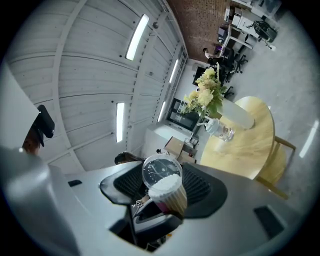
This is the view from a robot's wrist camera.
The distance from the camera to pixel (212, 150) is 0.48 meters.
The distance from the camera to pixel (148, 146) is 4.25 meters.
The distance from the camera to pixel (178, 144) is 2.88 meters.
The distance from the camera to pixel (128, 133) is 2.91 meters.
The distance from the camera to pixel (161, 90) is 3.73 meters.
